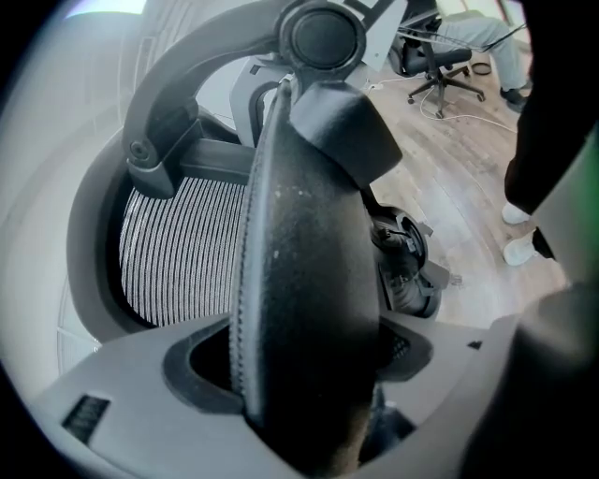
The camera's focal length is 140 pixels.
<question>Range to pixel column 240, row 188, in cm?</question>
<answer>24.3 centimeters</answer>
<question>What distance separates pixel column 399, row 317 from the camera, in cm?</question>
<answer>9.3 centimeters</answer>
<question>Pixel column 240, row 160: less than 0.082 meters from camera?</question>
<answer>no</answer>
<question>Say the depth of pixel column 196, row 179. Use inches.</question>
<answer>8.6 inches</answer>
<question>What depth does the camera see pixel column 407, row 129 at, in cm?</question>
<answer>76.6 centimeters</answer>
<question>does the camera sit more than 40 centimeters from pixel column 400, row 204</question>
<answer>yes</answer>
